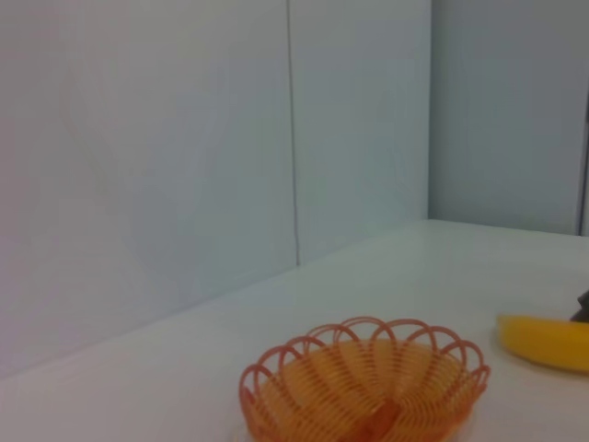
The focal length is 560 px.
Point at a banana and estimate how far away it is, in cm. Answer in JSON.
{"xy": [545, 342], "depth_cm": 44.2}
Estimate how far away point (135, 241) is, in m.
0.535
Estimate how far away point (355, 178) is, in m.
0.799
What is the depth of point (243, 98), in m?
0.611
